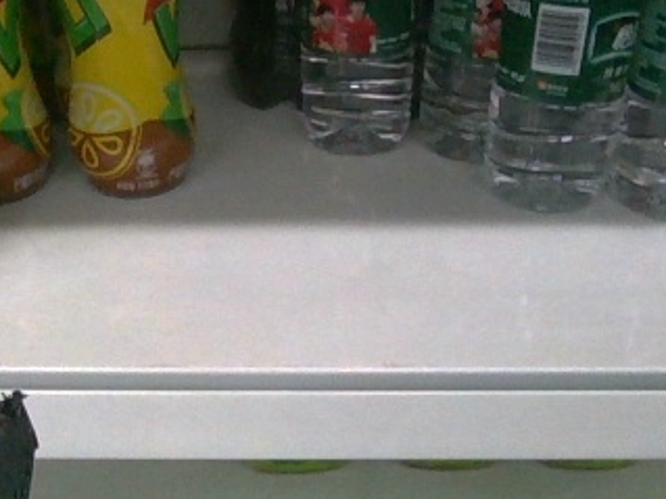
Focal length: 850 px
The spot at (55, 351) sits 32.9 cm from the camera.
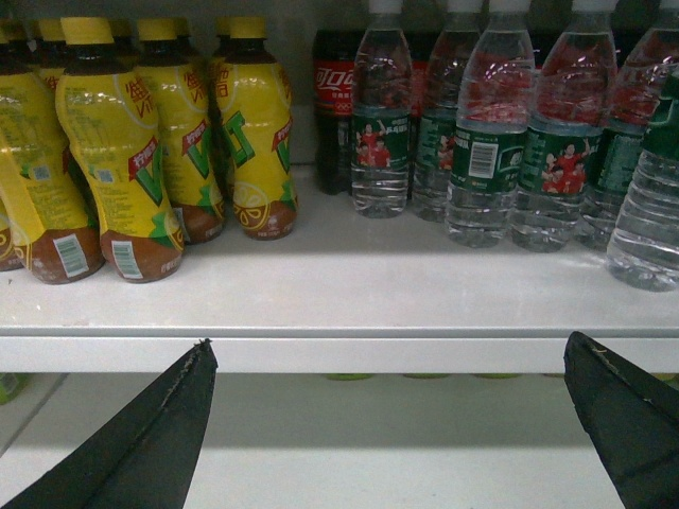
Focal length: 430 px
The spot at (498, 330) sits 32.4 cm from the camera.
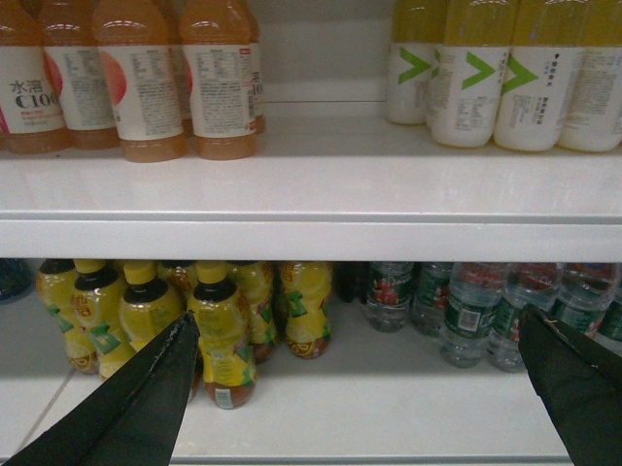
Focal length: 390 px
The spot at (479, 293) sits 47.8 cm from the camera.
